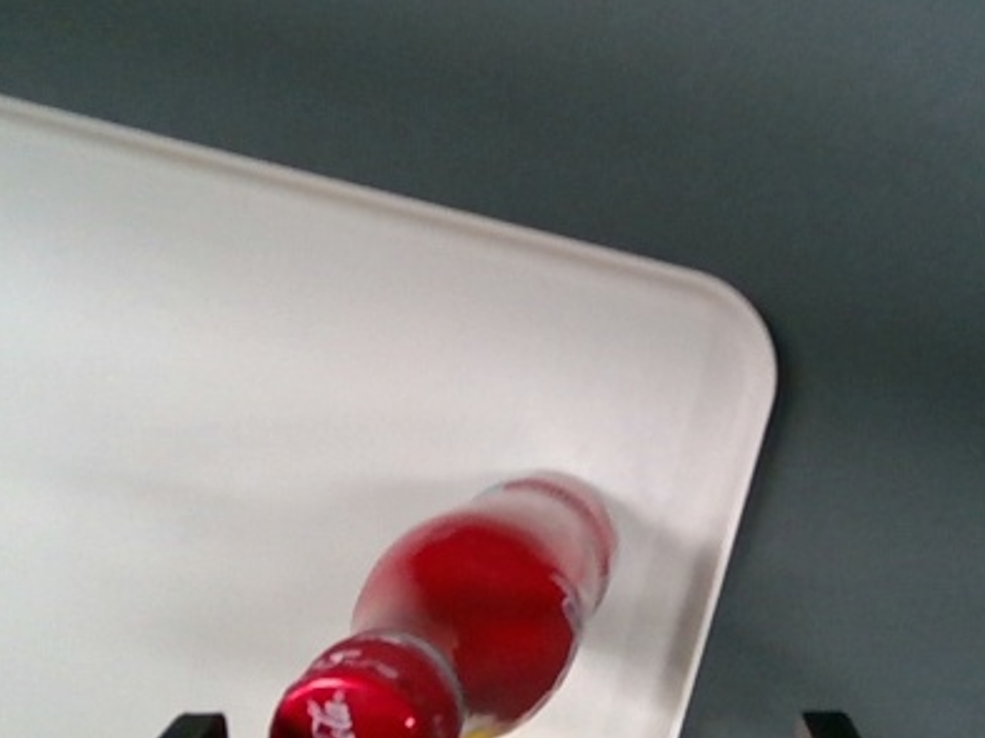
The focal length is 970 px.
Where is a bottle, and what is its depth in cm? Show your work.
Pixel: (471, 611)
Edges: (370, 574), (518, 723)
Size in pixels = √((518 - 370)² + (723 - 574)²) = 210 px
Real size ≈ 4.7 cm
Depth = focal length · real size / size in pixels = 970 · 4.7 / 210 = 21.7 cm
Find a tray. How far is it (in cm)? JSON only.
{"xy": [111, 396], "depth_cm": 35.0}
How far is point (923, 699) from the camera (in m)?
0.319
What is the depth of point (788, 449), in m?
0.322
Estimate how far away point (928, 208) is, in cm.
31.5
